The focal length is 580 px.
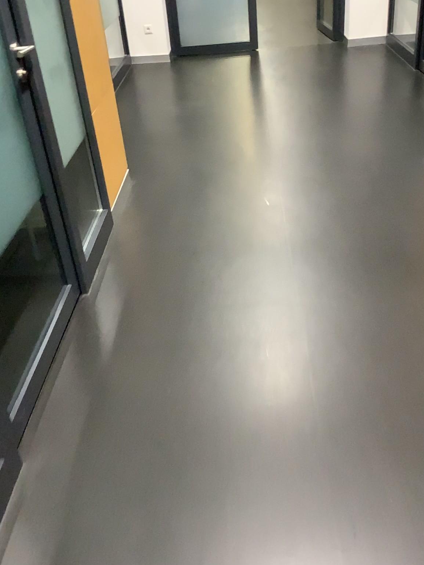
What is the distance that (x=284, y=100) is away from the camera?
455 cm

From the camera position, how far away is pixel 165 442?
5.87 feet

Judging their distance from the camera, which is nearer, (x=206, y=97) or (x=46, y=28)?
(x=46, y=28)

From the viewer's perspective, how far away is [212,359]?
209cm

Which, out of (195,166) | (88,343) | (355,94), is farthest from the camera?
(355,94)

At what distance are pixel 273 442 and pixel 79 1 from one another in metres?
2.15

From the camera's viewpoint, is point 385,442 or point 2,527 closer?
point 2,527

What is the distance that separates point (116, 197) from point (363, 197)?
1.35 metres

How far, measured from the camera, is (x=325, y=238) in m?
2.73

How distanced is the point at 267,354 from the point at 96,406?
2.00ft

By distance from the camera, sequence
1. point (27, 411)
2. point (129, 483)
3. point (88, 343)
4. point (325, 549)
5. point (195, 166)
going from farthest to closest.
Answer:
point (195, 166) > point (88, 343) > point (27, 411) > point (129, 483) > point (325, 549)

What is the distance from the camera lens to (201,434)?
70.9 inches

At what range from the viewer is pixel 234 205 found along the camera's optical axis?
10.2 ft

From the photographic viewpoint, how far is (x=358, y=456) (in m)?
1.68

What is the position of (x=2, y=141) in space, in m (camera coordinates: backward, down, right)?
(-1.84, -0.44, -0.66)

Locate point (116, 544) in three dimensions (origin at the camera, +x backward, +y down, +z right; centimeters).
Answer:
(-152, 66, -24)

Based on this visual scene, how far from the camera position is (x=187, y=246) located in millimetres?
2789

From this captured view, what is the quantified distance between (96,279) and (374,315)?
3.97 feet

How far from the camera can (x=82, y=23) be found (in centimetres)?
279

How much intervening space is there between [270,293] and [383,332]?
0.49 m

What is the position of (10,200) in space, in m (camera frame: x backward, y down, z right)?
(-1.88, -0.27, -0.65)

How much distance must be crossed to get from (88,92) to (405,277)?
1.75 m

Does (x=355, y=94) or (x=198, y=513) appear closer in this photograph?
(x=198, y=513)
